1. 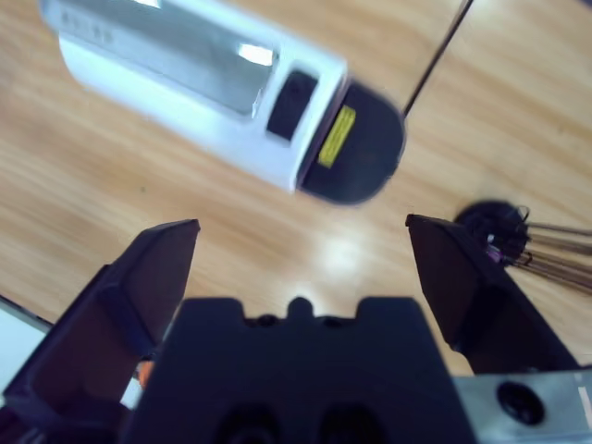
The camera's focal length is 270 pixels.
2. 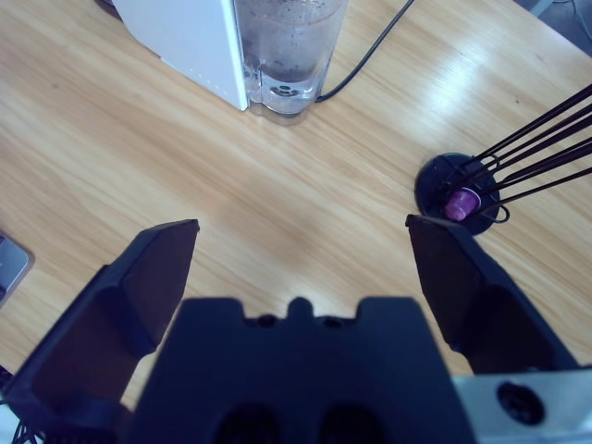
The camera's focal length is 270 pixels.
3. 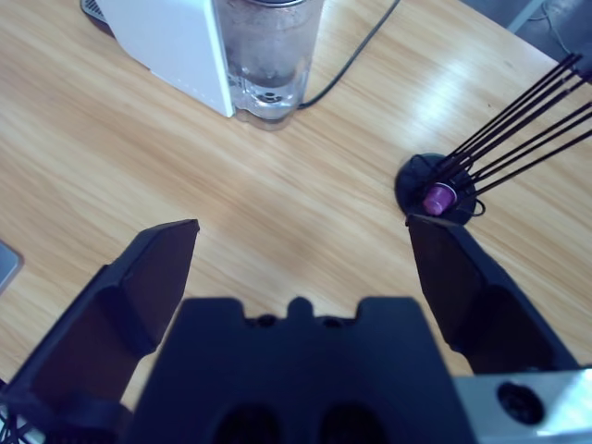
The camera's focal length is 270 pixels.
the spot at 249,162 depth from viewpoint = 0.350 m.
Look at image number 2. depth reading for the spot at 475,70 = 0.388 m.
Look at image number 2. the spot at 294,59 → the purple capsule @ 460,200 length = 0.225 m.
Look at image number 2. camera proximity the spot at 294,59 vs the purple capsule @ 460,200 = The spot at 294,59.
